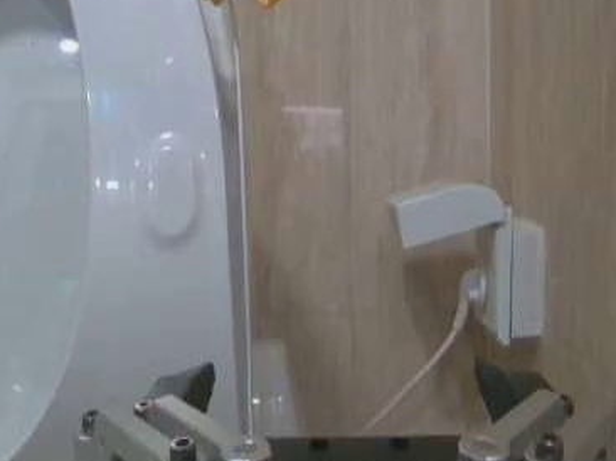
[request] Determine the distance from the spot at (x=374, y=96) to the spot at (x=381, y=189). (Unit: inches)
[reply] 3.4
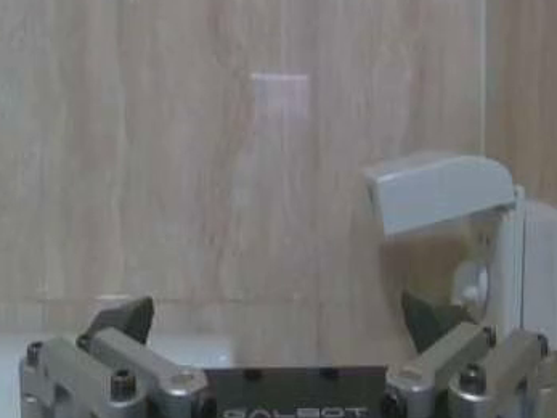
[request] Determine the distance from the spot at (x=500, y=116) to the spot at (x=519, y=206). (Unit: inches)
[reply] 4.1
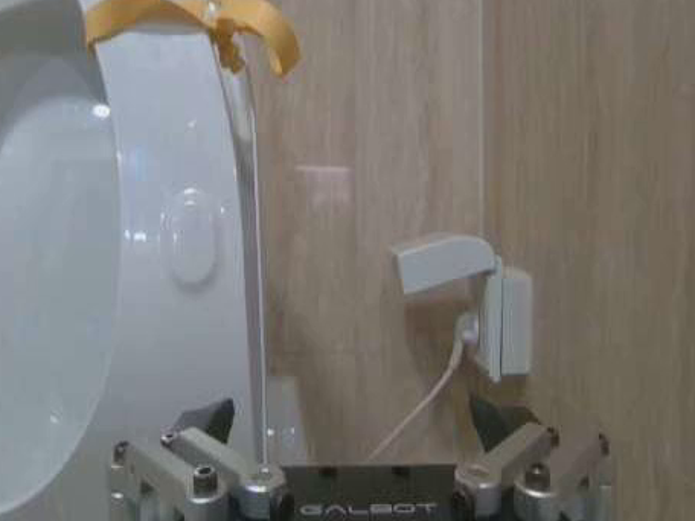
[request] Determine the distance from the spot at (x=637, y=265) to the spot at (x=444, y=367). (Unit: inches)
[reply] 13.9
